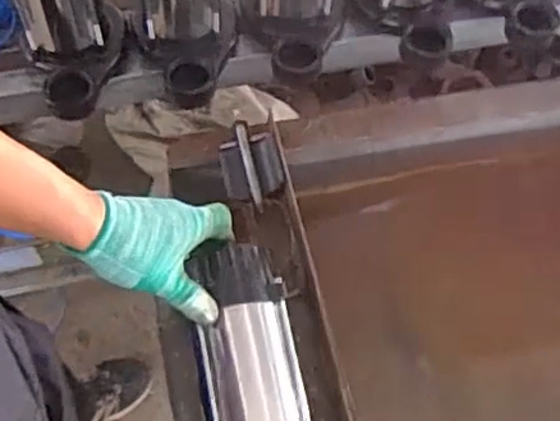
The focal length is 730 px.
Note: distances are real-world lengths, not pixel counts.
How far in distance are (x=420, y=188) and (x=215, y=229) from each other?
391mm

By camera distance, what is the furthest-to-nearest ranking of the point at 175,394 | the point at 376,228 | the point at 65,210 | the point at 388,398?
the point at 376,228, the point at 388,398, the point at 175,394, the point at 65,210

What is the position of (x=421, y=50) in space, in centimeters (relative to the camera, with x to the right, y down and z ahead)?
(15.8, -18.0, 83.2)

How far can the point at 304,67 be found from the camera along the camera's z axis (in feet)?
2.649

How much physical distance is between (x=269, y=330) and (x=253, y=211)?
0.528 ft

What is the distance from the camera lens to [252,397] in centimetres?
61.3

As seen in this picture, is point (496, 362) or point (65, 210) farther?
point (496, 362)

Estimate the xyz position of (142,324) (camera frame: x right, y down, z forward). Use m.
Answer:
(-0.279, 0.230, 1.464)

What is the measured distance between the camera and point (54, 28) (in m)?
0.773

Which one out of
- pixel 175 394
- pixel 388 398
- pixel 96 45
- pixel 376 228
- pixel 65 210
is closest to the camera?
pixel 65 210

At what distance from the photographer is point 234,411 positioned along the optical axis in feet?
1.984

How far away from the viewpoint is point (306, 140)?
803 mm

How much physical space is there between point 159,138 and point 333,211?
75.2cm

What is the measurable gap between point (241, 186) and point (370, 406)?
306 millimetres

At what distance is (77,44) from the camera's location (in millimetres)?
785

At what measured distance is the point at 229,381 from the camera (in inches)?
24.08

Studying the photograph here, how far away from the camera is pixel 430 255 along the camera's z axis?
95.4 centimetres

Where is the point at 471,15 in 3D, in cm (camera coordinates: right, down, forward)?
(22.8, -23.4, 89.0)

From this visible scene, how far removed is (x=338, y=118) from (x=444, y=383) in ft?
1.207

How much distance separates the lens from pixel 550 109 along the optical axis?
33.47 inches

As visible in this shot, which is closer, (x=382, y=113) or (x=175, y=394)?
(x=175, y=394)

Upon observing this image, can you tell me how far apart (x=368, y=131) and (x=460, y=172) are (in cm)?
17.1

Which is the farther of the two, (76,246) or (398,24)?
(398,24)
